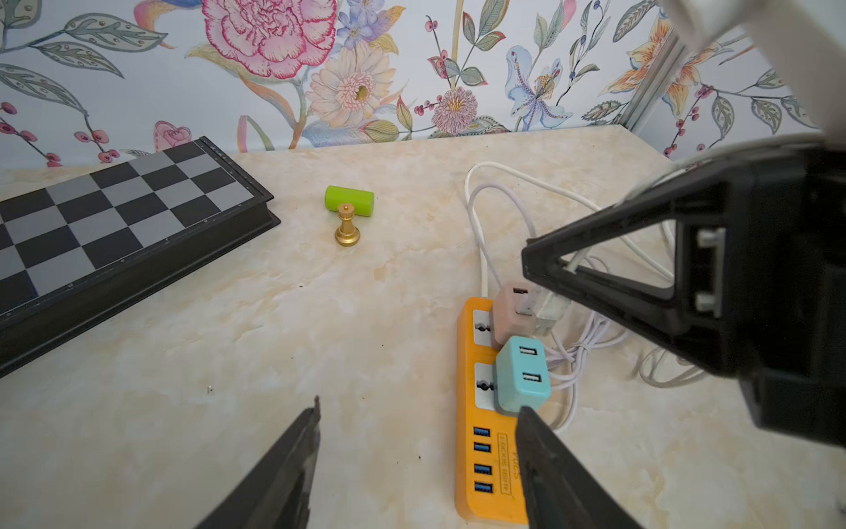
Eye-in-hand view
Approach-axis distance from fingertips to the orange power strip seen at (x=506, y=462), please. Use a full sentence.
The approach depth from the fingertips to the orange power strip seen at (x=506, y=462) is about 60 mm.
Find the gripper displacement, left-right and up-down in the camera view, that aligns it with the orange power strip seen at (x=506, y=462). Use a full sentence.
To center the orange power strip seen at (x=506, y=462) on the tool axis, the gripper moves 60 mm to the right and 121 mm down.
